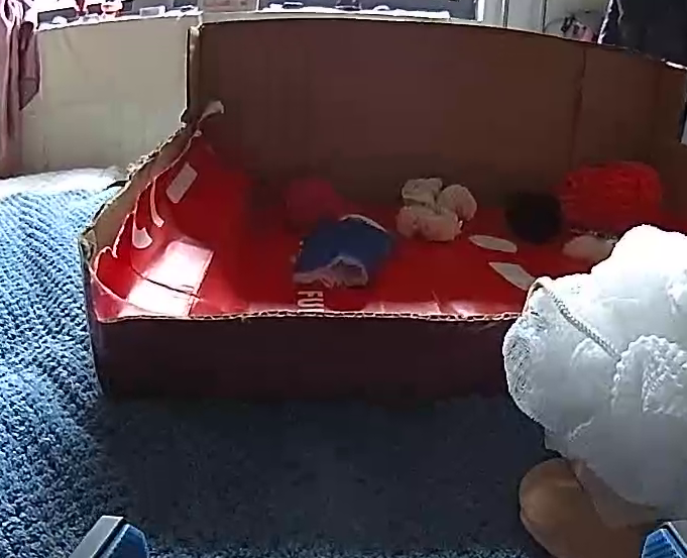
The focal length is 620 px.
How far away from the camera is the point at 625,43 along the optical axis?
1149mm

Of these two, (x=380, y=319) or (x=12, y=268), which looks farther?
(x=12, y=268)

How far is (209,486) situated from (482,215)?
1.057 ft

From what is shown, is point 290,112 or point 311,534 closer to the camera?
point 311,534

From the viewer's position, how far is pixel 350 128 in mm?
439

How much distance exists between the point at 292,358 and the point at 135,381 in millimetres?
59

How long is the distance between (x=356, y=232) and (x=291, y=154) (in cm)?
11.2

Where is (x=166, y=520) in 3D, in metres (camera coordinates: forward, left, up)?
(0.169, 0.053, -0.070)

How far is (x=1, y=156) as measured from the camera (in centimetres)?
184.4

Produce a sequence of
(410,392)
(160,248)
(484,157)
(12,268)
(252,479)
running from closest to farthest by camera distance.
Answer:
(252,479)
(410,392)
(160,248)
(12,268)
(484,157)

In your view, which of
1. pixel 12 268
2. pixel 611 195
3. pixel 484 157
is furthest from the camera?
pixel 484 157

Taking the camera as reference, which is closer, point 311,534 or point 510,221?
point 311,534

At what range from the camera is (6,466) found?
18.2 cm

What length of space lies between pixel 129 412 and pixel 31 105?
80.81 inches

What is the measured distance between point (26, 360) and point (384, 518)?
0.593 feet

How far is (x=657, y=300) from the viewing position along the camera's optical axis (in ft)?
0.499

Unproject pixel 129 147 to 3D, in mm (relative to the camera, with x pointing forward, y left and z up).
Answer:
(1953, 707, 444)

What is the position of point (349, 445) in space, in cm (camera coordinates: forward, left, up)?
(20.5, -0.2, -5.6)

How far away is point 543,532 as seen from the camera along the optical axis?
6.28 inches

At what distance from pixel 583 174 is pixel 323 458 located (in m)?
0.322

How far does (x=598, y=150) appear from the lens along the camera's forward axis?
0.449 metres

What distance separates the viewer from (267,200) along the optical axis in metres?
0.425

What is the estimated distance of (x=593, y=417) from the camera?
0.500ft
